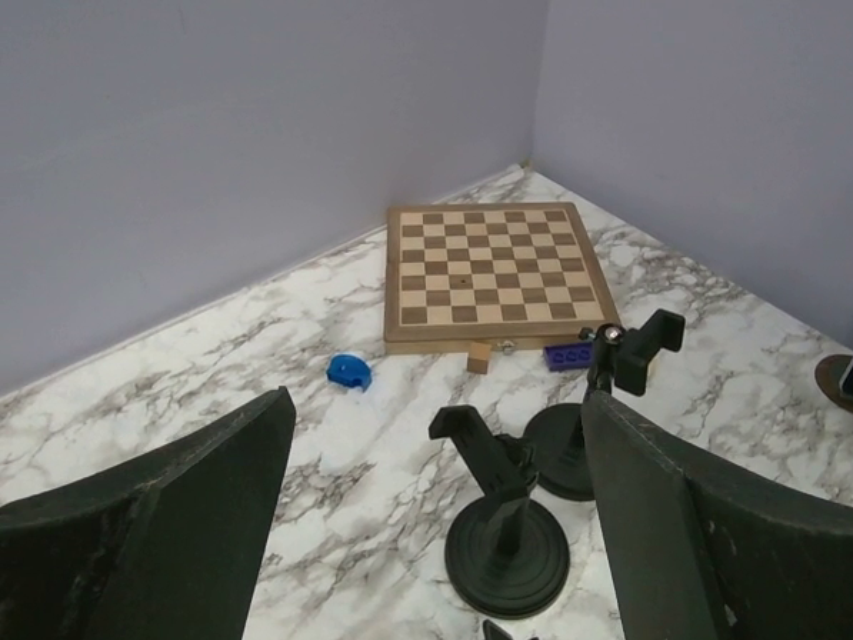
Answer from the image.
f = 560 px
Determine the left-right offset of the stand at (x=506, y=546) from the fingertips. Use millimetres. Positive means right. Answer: 46
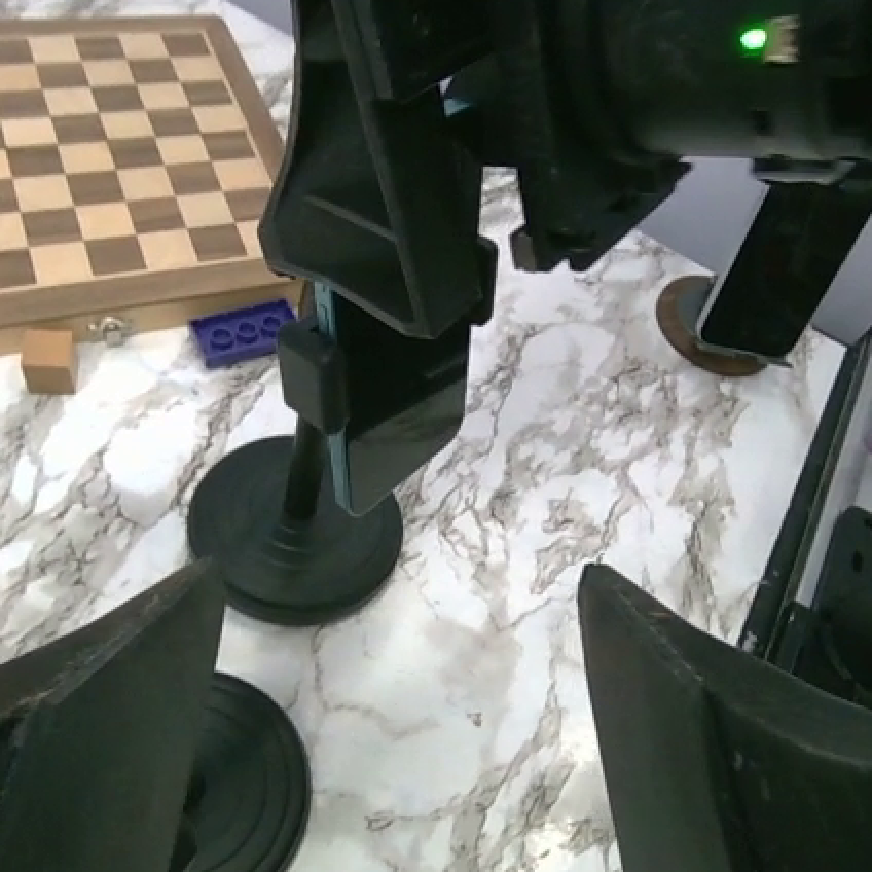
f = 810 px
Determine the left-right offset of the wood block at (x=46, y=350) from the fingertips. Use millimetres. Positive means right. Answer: -203
